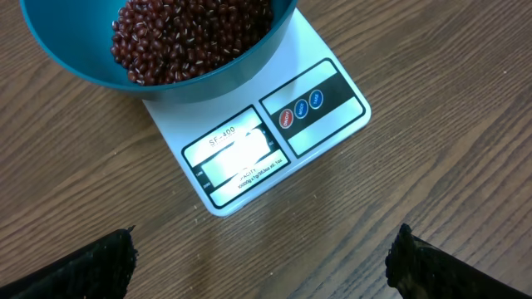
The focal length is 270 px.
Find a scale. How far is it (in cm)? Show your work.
Location: (244, 137)
Edges: (178, 163), (338, 62)
Span in pixels = √((338 − 178)² + (163 − 62)²) = 189 px
Physical span ≈ 15.1 cm
Depth = focal length × physical span ÷ span in pixels = 270 × 15.1 ÷ 189 = 21.6 cm
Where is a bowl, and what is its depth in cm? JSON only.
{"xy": [69, 24], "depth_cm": 17.4}
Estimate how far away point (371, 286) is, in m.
0.201
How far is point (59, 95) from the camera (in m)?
0.251
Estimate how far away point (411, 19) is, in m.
0.245
